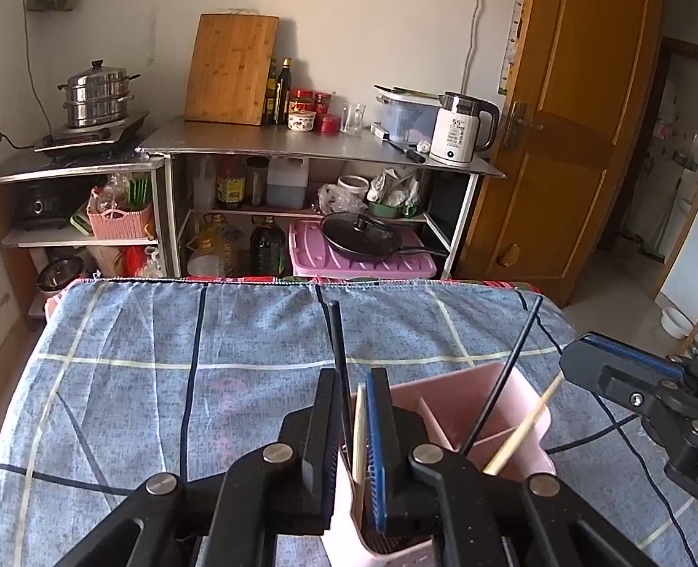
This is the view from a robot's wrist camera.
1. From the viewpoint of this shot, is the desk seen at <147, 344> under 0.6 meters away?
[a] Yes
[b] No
a
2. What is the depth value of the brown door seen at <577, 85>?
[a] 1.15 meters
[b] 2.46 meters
a
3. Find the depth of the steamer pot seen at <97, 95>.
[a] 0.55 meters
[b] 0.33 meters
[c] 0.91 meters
c
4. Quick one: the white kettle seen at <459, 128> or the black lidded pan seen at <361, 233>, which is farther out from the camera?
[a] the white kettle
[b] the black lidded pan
b
